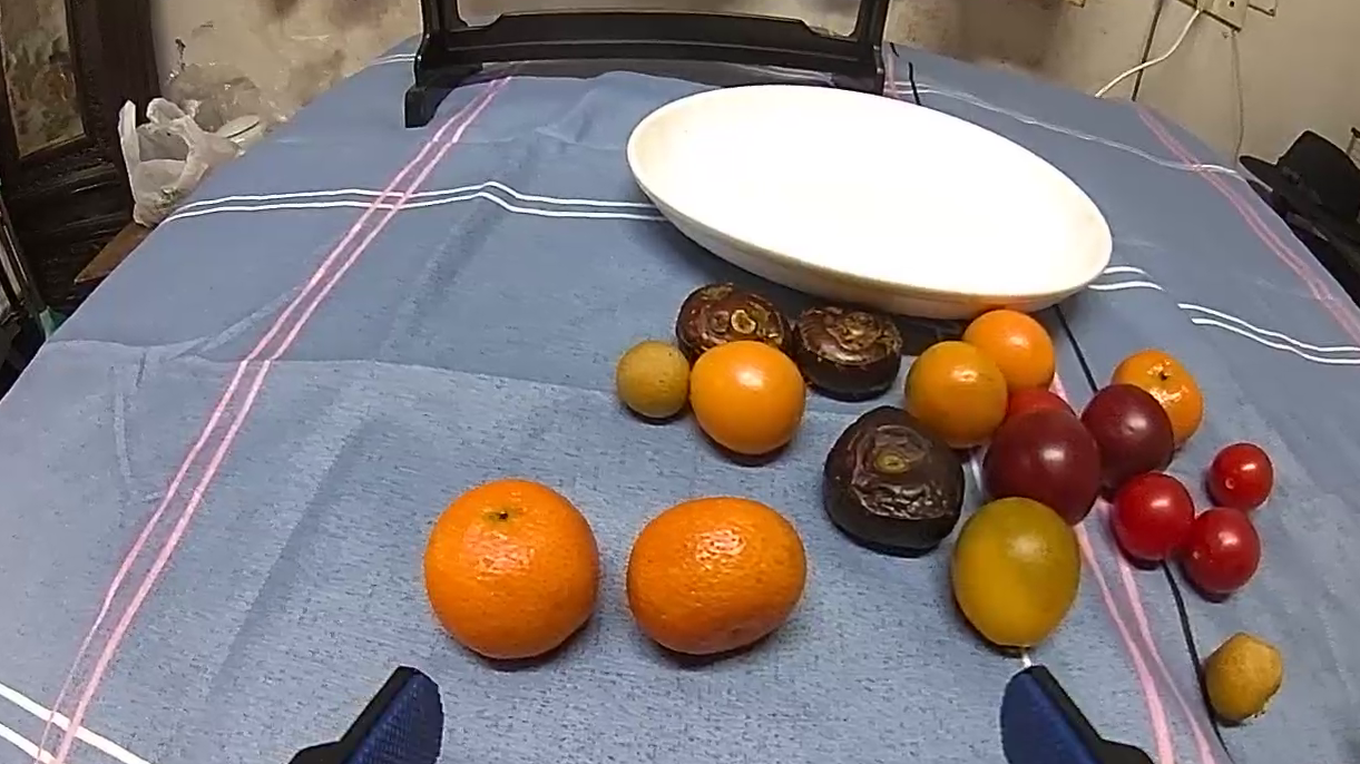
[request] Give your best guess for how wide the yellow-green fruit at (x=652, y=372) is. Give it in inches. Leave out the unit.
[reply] 1
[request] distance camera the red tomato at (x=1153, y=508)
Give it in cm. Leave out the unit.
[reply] 20
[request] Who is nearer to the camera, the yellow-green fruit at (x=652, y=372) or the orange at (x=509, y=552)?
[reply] orange
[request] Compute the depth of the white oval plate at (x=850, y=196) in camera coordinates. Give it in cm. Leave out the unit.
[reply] 35
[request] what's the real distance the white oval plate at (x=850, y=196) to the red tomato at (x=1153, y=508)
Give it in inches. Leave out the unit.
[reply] 9
